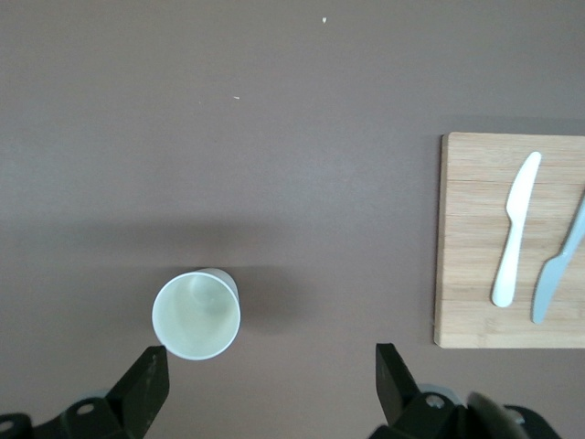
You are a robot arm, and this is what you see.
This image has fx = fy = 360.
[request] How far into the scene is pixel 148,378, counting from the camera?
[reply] 129 mm
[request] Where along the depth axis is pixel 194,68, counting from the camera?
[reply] 372 mm
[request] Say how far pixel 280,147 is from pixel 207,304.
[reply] 186 mm
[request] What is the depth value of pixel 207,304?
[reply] 382 mm
